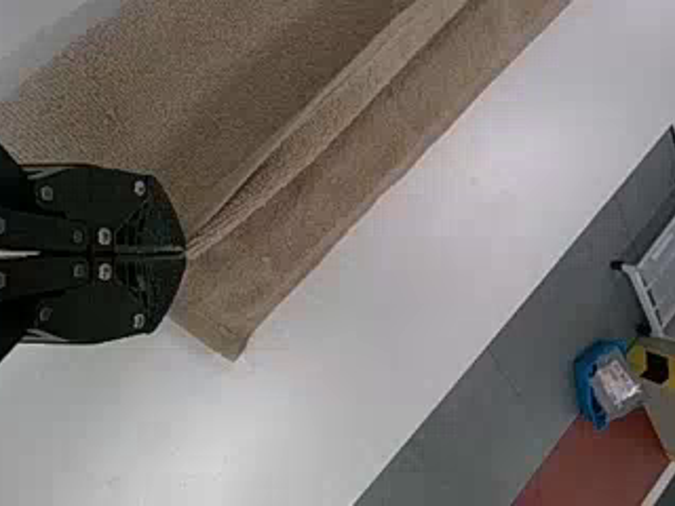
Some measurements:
point [555, 393] distance from viewpoint:
177 cm
measured distance point [612, 473] to point [671, 296]:
86 cm
range to point [34, 186]:
13 cm
point [671, 296] distance from viewpoint:
188 cm
foreground pick, point [437, 161] vs point [201, 64]:
point [201, 64]
point [612, 473] observed depth:
207 cm
camera range to point [300, 142]:
25 cm
true distance point [34, 186] to point [201, 64]:
14 cm
